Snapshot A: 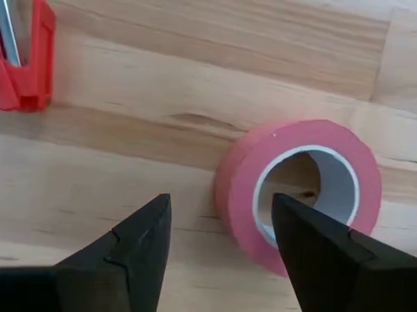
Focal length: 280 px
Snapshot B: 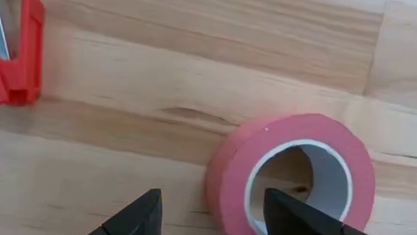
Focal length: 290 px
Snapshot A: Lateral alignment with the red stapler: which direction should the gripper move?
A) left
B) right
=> A
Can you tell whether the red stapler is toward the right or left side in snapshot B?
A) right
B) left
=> B
